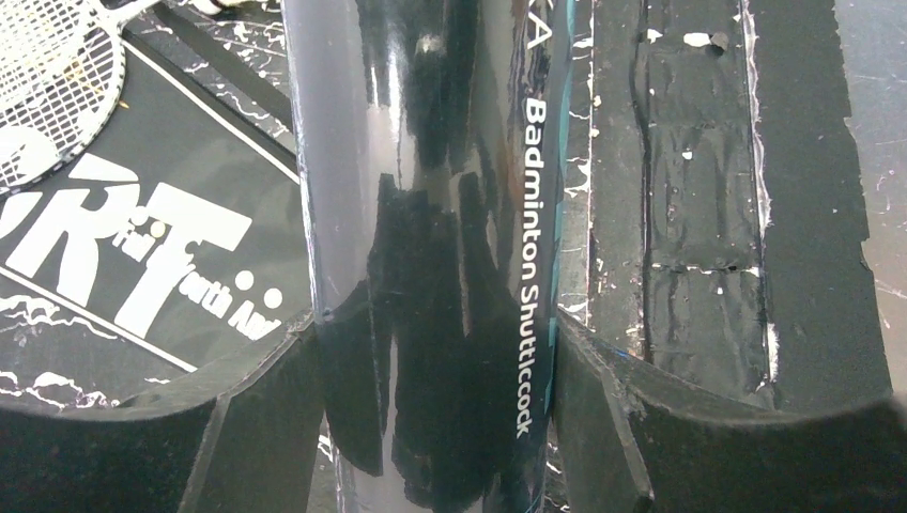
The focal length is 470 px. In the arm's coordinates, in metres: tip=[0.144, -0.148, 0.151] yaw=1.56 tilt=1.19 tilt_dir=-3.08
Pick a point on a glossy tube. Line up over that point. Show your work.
Glossy tube: pixel (432, 79)
Spot straight below the gripper: (438, 316)
Offset right in the image ≈ 0.013 m
Offset up in the image ≈ 0.029 m
Image right, in the arm's axes = (cos(yaw), sin(yaw)) = (cos(1.56), sin(1.56)) = (0.011, 1.000)
Image up, in the arm's axes = (-sin(yaw), cos(yaw)) = (-1.000, 0.011)
Move = offset right × image right + offset up × image up = 0.013 × (0.011, 1.000) + 0.029 × (-1.000, 0.011) = (-0.029, 0.013) m
Target = tip + move = (0.144, -0.148) + (-0.029, 0.013) = (0.115, -0.135) m
Length of the move = √((-0.029)² + 0.013²) = 0.032 m
Lined up before the move (within 0.02 m)? 0.032 ≥ 0.02, so no
